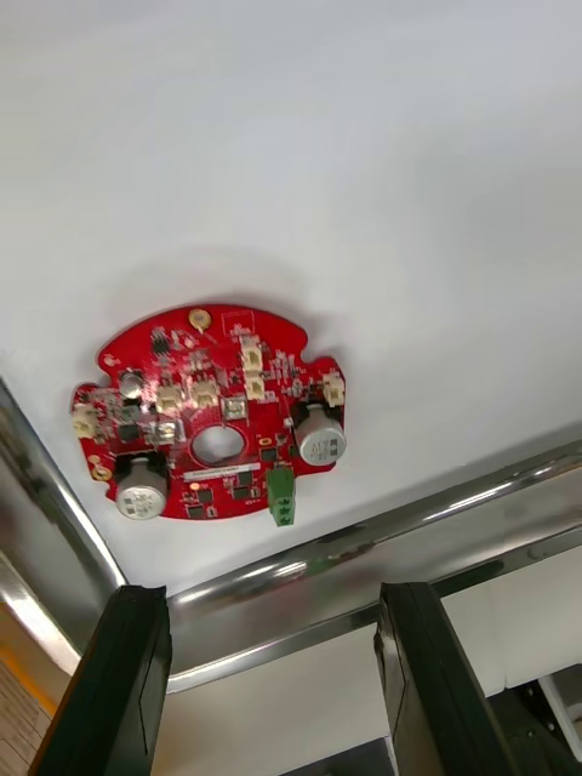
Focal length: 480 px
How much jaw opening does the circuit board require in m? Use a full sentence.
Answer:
Width-wise, the circuit board comes in at 0.088 m.
